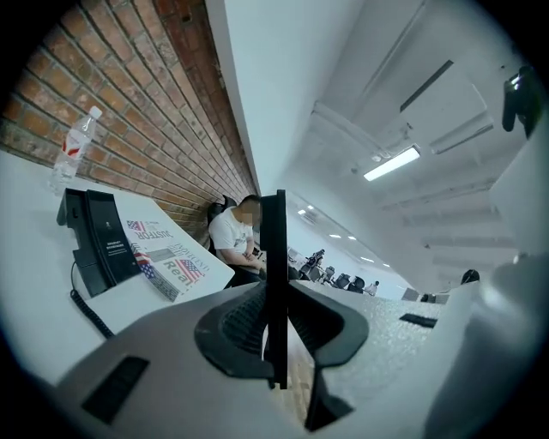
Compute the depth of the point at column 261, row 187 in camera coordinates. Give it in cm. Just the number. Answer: 203.8
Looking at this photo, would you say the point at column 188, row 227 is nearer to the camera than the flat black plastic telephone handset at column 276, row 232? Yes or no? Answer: No.
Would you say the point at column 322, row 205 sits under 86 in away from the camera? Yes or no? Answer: No.
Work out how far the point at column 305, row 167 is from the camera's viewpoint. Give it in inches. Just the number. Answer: 126.3
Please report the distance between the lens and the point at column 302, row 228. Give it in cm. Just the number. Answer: 615.1
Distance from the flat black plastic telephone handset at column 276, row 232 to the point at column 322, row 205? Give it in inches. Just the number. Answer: 133.4
